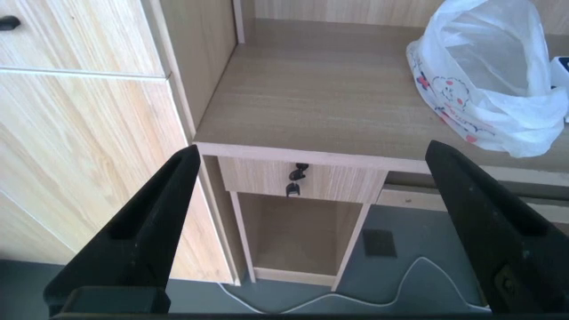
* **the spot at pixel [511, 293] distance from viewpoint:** 8.0 centimeters
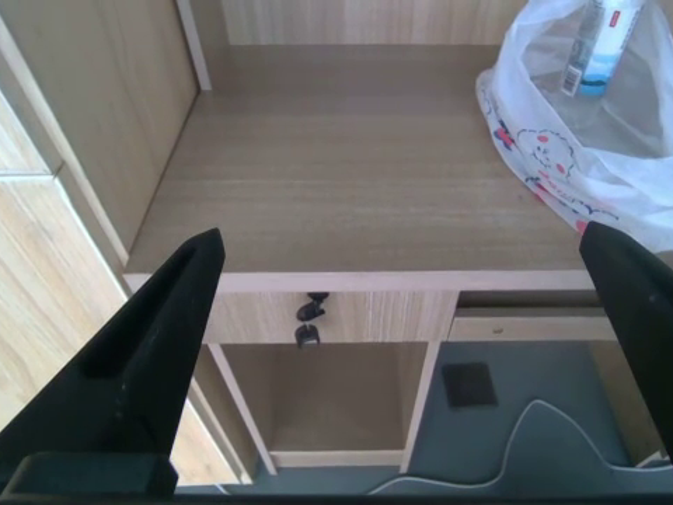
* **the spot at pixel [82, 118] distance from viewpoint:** 37.4 centimeters
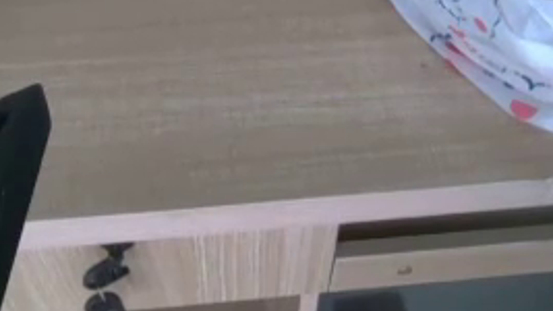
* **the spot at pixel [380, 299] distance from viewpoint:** 117.7 centimeters
